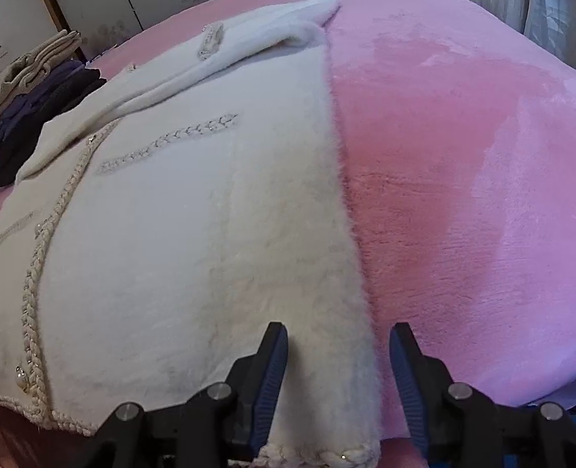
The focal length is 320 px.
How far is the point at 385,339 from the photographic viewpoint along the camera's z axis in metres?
0.119

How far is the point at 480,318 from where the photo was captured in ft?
0.372

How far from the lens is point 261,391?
77 millimetres

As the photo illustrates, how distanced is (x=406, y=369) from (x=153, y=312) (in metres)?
0.128

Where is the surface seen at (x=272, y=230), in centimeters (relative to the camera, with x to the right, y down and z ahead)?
(-0.8, -0.2, 16.0)

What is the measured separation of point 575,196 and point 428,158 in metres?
0.093

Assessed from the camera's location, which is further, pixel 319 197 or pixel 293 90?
pixel 293 90

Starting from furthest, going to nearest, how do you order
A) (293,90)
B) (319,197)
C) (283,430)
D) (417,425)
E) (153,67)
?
(153,67) → (293,90) → (319,197) → (283,430) → (417,425)

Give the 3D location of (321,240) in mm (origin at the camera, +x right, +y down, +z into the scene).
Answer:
(16, 3, 149)

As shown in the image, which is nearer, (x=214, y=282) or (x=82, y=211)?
(x=214, y=282)

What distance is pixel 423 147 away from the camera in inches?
6.93

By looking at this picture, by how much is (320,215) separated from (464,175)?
85 millimetres

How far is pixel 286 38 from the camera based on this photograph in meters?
0.287

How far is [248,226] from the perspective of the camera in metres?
0.165

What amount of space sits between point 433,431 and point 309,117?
0.662ft

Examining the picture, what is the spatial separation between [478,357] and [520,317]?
2.6 cm

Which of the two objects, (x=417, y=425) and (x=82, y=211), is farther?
(x=82, y=211)

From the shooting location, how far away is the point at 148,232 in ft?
0.624

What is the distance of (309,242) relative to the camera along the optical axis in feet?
0.490

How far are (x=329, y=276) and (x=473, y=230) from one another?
0.074 m

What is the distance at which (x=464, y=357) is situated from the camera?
11.0 cm

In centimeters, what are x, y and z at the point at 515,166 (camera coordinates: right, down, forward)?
(13.0, -4.2, 14.7)

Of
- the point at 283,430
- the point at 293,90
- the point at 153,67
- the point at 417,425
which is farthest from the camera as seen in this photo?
the point at 153,67
